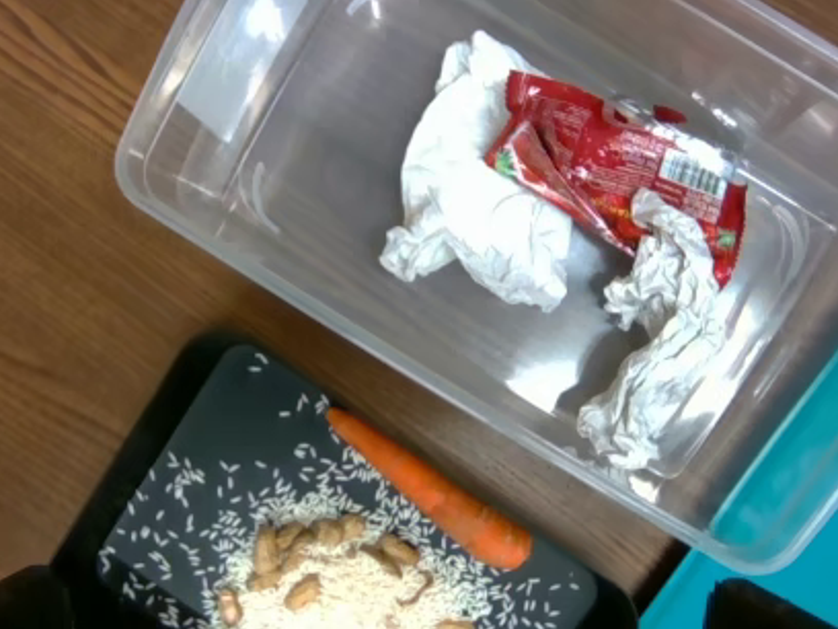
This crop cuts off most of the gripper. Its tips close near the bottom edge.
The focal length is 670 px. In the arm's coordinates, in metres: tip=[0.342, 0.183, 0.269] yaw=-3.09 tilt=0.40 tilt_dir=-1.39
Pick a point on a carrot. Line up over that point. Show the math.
Carrot: pixel (483, 531)
Spot straight below the gripper: (412, 402)
Offset right in the picture ≈ 0.038 m
Offset up in the picture ≈ -0.063 m
Picture right, in the arm's axes = (cos(yaw), sin(yaw)) = (cos(-3.09), sin(-3.09)) = (-0.999, -0.052)
Picture up, in the arm's axes = (-sin(yaw), cos(yaw)) = (0.052, -0.999)
Move = offset right · picture right + offset up · picture up = 0.038 · (-0.999, -0.052) + (-0.063) · (0.052, -0.999) = (-0.041, 0.061) m
New position = tip + move = (0.342, 0.183) + (-0.041, 0.061) = (0.301, 0.244) m
Distance to move = √((-0.041)² + 0.061²) = 0.073 m
Already lined up (within 0.02 m)? 0.073 ≥ 0.02, so no
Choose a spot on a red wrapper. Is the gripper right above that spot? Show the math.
Red wrapper: pixel (584, 149)
Spot straight below the gripper: (412, 402)
Offset right in the picture ≈ 0.079 m
Offset up in the picture ≈ 0.124 m
Picture right, in the arm's axes = (cos(yaw), sin(yaw)) = (cos(-3.09), sin(-3.09)) = (-0.999, -0.052)
Picture up, in the arm's axes = (-sin(yaw), cos(yaw)) = (0.052, -0.999)
Move = offset right · picture right + offset up · picture up = 0.079 · (-0.999, -0.052) + 0.124 · (0.052, -0.999) = (-0.072, -0.128) m
New position = tip + move = (0.342, 0.183) + (-0.072, -0.128) = (0.270, 0.055) m
Distance to move = √((-0.072)² + (-0.128)²) = 0.147 m
Lined up (within 0.02 m)? 0.147 ≥ 0.02, so no
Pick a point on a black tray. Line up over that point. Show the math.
Black tray: pixel (136, 603)
Spot straight below the gripper: (412, 402)
Offset right in the picture ≈ -0.158 m
Offset up in the picture ≈ -0.121 m
Picture right, in the arm's axes = (cos(yaw), sin(yaw)) = (cos(-3.09), sin(-3.09)) = (-0.999, -0.052)
Picture up, in the arm's axes = (-sin(yaw), cos(yaw)) = (0.052, -0.999)
Move = offset right · picture right + offset up · picture up = -0.158 · (-0.999, -0.052) + (-0.121) · (0.052, -0.999) = (0.152, 0.129) m
New position = tip + move = (0.342, 0.183) + (0.152, 0.129) = (0.494, 0.312) m
Distance to move = √(0.152² + 0.129²) = 0.199 m
Already lined up (within 0.02 m)? 0.199 ≥ 0.02, so no
